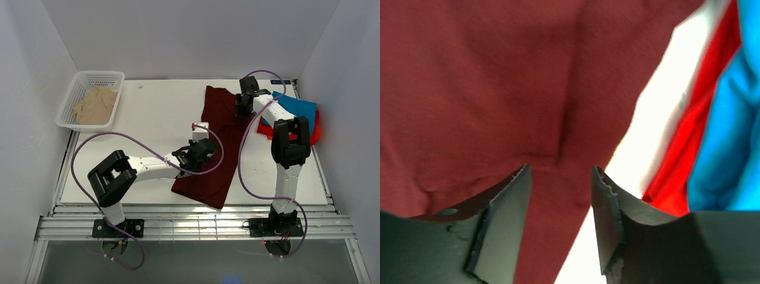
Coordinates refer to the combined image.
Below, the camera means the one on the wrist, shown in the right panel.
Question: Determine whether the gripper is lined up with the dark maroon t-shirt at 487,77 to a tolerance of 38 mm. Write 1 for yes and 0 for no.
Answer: 0

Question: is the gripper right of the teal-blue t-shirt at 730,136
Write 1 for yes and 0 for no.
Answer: 0

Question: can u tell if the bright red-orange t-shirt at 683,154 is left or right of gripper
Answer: right

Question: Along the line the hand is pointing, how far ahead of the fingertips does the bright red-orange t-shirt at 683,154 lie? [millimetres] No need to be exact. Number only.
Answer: 22

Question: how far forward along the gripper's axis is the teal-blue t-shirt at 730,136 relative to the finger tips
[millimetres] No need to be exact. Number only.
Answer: 17

